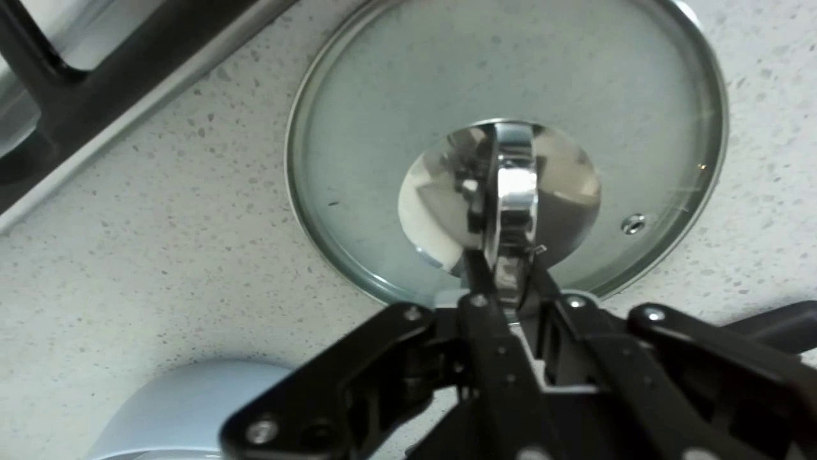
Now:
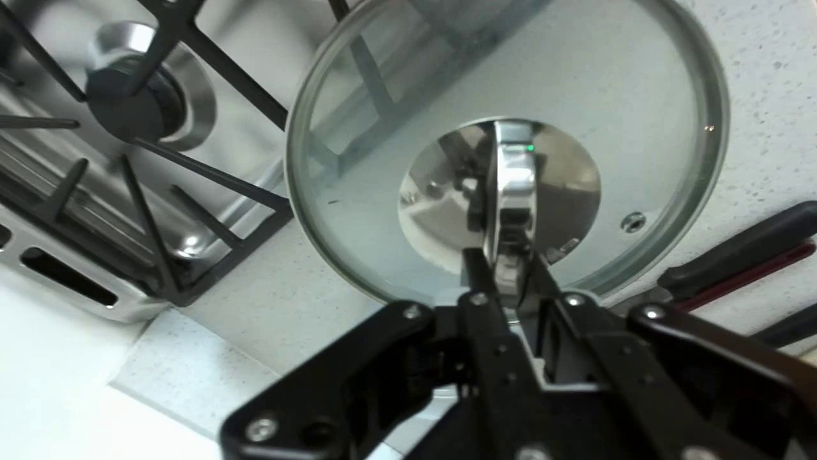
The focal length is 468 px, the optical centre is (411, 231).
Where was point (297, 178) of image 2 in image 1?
moved
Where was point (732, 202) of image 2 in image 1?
[702, 291]
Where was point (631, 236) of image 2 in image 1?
moved
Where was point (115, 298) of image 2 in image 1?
out of view
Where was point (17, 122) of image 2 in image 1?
out of view
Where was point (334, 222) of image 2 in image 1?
moved
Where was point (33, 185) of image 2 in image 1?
out of view
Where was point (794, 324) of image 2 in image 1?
hidden
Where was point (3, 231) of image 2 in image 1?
out of view
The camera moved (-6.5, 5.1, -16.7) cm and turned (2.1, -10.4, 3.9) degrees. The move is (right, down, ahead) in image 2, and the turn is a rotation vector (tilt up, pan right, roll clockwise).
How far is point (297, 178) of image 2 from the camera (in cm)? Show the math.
Match in image 1: it moved, so can't triangulate
Depth by eye ≈ 19.1 cm
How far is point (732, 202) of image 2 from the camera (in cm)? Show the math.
Match in image 1: (702, 291)
Lens distortion: small
Without the rotation = (702, 291) rotated by (-2.1, 10.4, -3.9) degrees = (843, 293)
Disparity in x = 843 - 732 = 111 px
Pixels from centre = 843 - 411 = 432 px
Depth = (focal length × move right - pixels from centre × move ahead) / disparity = (468 × (-6.5) - 432 × (-16.7)) / 111 = (-3042 - (-7214.4)) / 111 = 4172.4 / 111 = 37.6 cm
